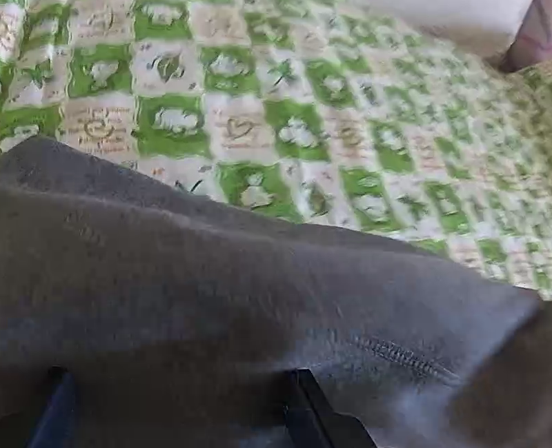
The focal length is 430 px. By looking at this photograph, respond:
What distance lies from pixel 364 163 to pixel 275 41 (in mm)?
108

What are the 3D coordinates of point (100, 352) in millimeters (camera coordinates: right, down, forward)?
(-45, 34, 100)

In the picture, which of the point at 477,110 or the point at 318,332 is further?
the point at 477,110

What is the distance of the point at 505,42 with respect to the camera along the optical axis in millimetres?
609

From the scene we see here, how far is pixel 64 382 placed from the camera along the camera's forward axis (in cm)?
9.0

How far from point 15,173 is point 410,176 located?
246mm

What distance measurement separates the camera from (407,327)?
130 mm

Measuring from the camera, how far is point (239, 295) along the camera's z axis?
112mm

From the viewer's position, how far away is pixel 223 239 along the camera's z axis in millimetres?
119

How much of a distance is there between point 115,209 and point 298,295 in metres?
0.058

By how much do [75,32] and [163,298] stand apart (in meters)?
0.208

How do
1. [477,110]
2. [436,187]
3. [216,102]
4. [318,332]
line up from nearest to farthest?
[318,332], [216,102], [436,187], [477,110]

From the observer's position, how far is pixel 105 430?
0.322ft

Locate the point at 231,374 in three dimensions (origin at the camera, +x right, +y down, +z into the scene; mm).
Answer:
(-11, 41, 110)

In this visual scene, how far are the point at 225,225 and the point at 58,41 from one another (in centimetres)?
18.3

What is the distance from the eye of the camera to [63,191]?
121 millimetres

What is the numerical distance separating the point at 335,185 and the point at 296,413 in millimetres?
165

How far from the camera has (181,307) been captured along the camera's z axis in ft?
0.353

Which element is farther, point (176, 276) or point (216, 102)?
point (216, 102)

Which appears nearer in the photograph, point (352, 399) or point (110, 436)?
point (110, 436)

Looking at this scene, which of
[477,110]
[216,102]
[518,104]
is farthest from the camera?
[518,104]

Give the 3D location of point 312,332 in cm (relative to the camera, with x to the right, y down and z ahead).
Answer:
(1.1, 3.0, 11.7)

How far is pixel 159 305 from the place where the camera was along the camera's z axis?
10.6cm
